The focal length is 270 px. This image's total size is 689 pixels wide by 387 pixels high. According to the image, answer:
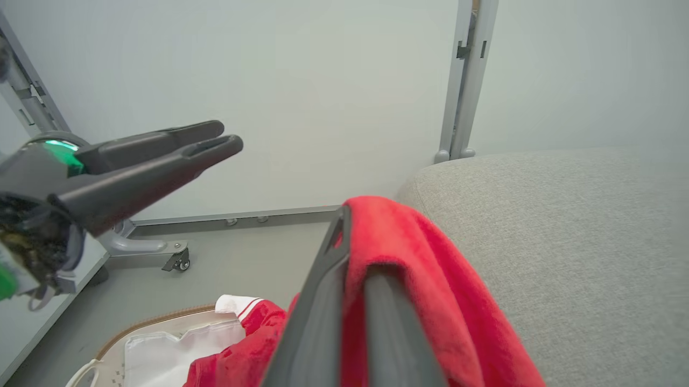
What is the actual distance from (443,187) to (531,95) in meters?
0.48

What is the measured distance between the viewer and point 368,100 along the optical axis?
0.64 m

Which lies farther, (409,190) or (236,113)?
(236,113)

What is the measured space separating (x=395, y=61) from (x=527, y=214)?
45.1 cm

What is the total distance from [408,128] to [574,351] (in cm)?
57.7

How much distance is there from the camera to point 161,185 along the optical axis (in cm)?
12.6

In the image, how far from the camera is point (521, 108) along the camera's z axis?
670mm

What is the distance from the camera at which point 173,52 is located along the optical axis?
56.0 centimetres

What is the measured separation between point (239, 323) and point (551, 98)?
0.89m

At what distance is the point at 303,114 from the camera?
65.6cm

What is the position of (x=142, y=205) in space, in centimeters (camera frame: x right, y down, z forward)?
(-9.7, 0.6, 12.3)

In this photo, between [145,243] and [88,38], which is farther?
[145,243]

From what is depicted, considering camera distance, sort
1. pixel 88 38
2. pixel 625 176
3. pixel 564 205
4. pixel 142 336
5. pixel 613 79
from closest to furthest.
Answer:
pixel 564 205 → pixel 625 176 → pixel 142 336 → pixel 88 38 → pixel 613 79

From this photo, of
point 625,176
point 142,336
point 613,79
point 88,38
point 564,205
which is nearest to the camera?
point 564,205

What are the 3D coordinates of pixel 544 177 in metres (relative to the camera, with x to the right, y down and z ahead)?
(0.276, -0.021, 0.358)

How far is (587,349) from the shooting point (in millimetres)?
187

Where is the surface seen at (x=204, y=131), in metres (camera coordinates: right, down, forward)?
(-0.098, -0.043, 0.182)

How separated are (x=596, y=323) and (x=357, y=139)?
58.1 cm

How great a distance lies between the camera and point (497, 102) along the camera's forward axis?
660 millimetres

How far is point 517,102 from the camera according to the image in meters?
0.66

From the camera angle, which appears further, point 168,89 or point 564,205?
point 168,89

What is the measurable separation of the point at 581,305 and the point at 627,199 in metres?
0.19

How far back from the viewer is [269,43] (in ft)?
1.85
